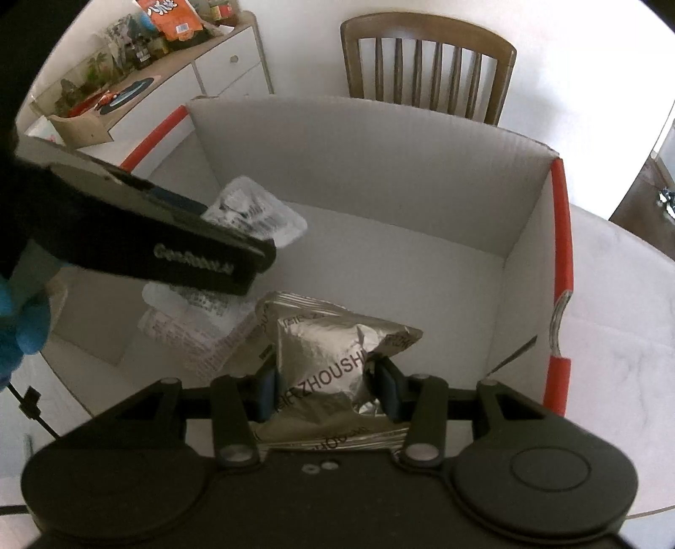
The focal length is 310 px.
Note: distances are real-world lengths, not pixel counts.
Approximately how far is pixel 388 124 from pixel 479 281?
0.12 metres

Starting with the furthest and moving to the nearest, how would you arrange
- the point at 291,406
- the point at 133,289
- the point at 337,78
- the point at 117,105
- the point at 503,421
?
1. the point at 337,78
2. the point at 117,105
3. the point at 133,289
4. the point at 291,406
5. the point at 503,421

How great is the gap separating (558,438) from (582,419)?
163 millimetres

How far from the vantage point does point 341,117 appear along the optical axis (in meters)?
0.17

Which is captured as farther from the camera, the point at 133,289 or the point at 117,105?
the point at 117,105

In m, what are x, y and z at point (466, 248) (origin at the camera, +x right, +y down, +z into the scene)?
(0.102, -0.034, 0.218)

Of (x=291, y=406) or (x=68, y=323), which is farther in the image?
(x=68, y=323)

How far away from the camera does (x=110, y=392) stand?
0.20 meters

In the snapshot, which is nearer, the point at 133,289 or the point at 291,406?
the point at 291,406

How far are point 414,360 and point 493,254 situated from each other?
10.2 centimetres

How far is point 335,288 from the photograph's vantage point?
0.22m

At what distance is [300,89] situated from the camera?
0.82 m

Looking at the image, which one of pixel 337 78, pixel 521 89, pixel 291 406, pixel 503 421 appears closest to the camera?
pixel 503 421

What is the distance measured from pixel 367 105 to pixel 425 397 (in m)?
0.15

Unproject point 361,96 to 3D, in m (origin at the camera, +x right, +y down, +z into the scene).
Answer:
(0.085, -0.520, 0.715)

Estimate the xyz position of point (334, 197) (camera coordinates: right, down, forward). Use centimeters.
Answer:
(0.4, -7.2, 23.2)

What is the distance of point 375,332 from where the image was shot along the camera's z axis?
116 millimetres

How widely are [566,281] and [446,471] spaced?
8.8 cm

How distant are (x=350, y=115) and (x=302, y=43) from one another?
2.560ft

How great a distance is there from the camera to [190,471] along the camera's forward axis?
0.05m

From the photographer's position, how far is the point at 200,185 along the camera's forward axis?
0.791 feet

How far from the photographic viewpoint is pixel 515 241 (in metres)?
0.19

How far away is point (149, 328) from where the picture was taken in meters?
0.17
